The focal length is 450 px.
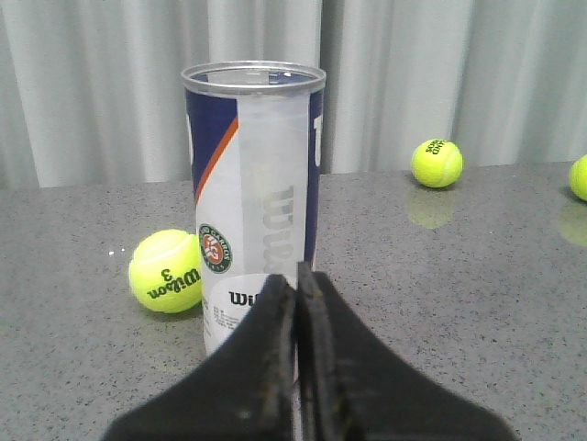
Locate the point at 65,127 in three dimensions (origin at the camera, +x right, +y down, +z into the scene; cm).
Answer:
(-29.3, -9.3, 58.1)

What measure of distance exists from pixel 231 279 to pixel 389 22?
0.49 m

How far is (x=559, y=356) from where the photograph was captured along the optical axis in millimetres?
341

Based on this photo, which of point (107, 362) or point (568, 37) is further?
point (568, 37)

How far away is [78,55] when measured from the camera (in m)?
0.56

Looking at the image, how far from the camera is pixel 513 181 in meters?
0.64

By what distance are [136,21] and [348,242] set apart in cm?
35.4

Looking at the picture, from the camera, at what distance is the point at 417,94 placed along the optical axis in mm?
651

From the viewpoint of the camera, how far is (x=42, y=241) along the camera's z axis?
47.4cm

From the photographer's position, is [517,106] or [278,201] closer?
[278,201]

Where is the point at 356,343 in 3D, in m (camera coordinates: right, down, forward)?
(0.011, 0.026, 0.082)

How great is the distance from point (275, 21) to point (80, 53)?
0.24 meters

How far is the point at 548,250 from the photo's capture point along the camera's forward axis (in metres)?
0.48

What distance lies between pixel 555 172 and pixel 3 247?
723 millimetres

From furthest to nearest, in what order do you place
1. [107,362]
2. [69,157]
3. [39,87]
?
[69,157]
[39,87]
[107,362]

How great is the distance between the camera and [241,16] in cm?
55.9

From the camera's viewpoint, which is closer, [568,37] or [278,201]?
[278,201]

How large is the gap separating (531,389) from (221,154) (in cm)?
26.7

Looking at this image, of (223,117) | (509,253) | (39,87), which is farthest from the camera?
(39,87)

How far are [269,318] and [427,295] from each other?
13.37 inches

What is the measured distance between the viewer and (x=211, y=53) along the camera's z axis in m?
0.57

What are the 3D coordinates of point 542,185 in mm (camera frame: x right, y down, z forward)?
(346, -21, 632)

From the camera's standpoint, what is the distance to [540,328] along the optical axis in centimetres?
36.8
